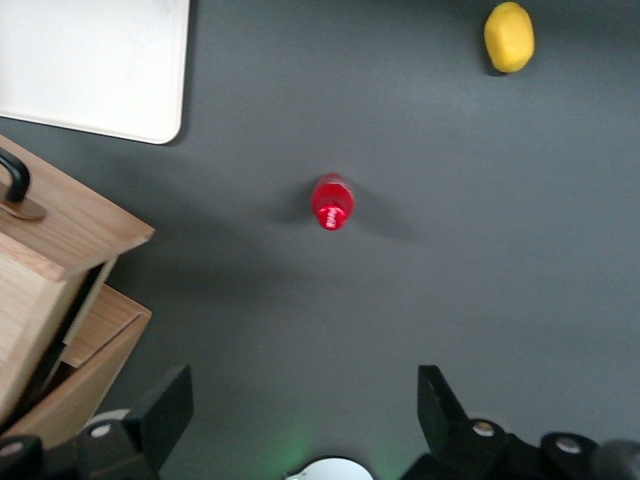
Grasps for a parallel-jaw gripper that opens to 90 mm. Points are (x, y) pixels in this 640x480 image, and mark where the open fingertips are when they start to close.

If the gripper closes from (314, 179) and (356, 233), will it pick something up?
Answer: Yes

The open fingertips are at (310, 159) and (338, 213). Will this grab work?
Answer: No

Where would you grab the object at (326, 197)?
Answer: [[306, 206], [358, 203]]

